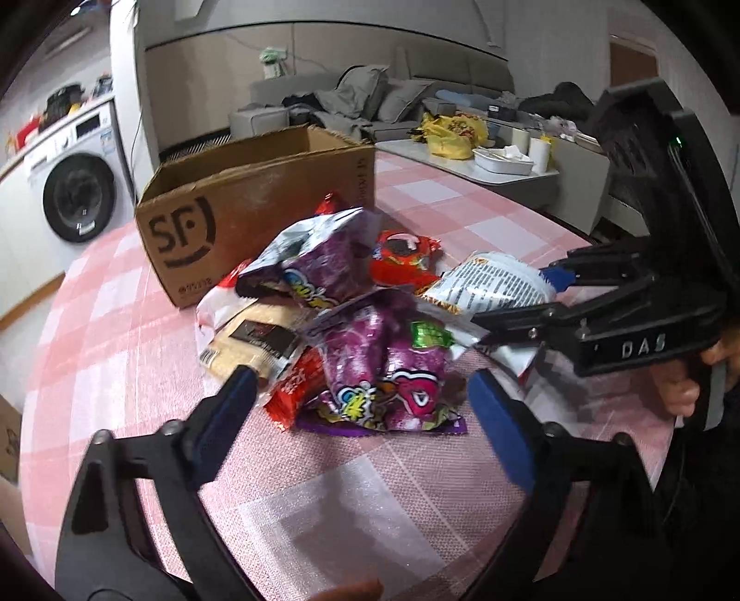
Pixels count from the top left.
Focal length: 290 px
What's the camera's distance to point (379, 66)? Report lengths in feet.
5.9

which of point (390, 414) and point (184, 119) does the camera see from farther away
point (184, 119)

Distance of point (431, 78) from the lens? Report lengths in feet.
8.2

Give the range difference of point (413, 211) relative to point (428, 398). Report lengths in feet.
0.7

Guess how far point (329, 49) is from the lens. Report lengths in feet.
6.0

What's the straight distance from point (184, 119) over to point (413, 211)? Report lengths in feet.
7.3

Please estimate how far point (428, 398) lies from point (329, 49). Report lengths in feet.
9.1

